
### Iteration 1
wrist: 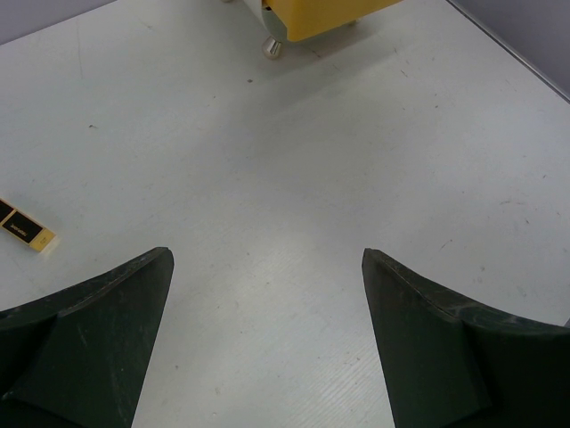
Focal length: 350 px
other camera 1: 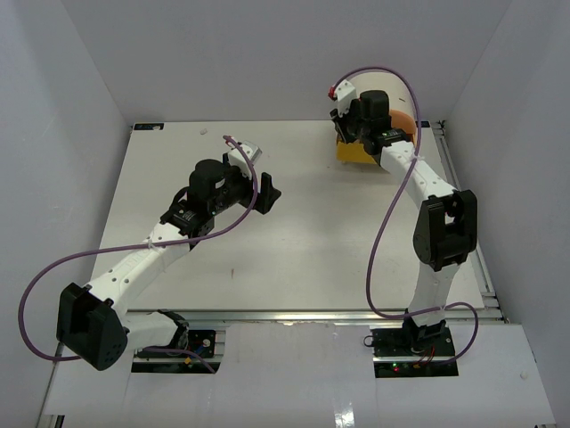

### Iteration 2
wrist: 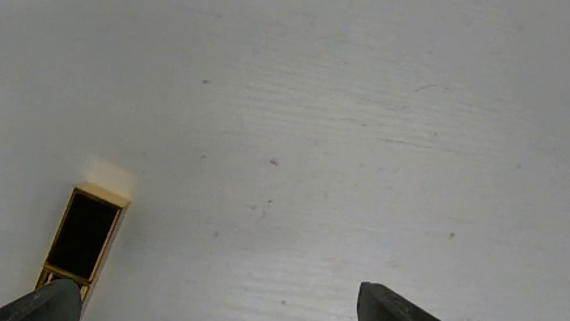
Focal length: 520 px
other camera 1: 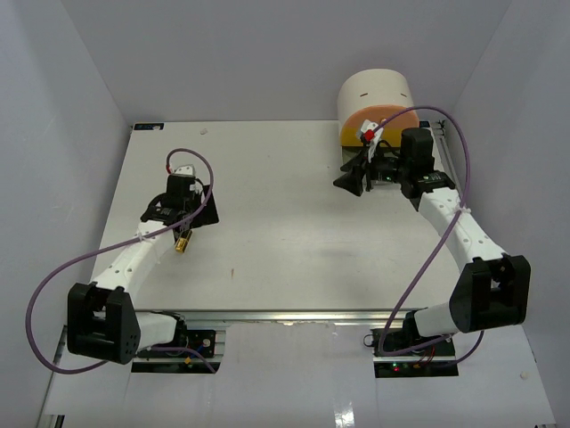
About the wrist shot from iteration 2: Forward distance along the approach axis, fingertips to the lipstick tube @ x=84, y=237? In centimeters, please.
6 centimeters
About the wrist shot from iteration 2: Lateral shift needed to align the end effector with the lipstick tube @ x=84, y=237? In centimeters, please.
left: 6 centimeters
